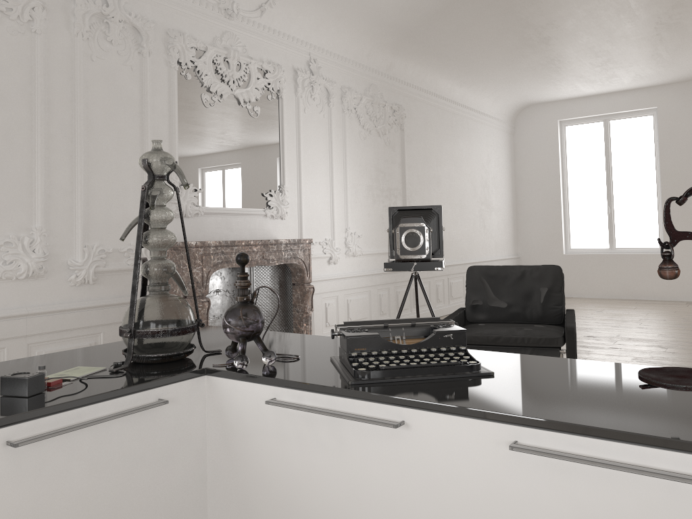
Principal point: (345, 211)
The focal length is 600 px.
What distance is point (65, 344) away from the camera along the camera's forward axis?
14.2ft

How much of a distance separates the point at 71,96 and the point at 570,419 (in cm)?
435

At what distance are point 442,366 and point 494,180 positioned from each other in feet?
33.3

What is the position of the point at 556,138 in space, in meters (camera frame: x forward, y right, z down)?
(11.71, 4.13, -1.44)

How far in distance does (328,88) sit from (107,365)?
567 cm

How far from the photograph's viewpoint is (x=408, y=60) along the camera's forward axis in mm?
8401

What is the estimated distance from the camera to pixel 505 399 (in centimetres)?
124

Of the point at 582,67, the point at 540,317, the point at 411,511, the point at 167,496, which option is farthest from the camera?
the point at 582,67

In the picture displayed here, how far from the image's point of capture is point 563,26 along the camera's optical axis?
7494 millimetres

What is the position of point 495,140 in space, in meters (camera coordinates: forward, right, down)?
(11.39, 2.85, -1.36)

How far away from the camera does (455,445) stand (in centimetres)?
120

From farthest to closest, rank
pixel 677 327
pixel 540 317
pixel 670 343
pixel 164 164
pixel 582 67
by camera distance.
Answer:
pixel 582 67 > pixel 677 327 > pixel 670 343 > pixel 540 317 > pixel 164 164

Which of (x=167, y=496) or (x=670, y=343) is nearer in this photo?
(x=167, y=496)

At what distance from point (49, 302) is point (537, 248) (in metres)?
9.65

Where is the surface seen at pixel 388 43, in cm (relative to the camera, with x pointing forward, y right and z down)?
(780, 56, -220)

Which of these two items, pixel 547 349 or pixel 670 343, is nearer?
pixel 547 349

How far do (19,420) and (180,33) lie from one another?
4591 millimetres

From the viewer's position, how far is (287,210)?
21.0ft

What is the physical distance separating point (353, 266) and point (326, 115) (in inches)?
73.0

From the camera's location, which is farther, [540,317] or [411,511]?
[540,317]

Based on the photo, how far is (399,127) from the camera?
27.7ft

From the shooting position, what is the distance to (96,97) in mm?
4625

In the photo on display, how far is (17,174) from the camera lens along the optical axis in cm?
412
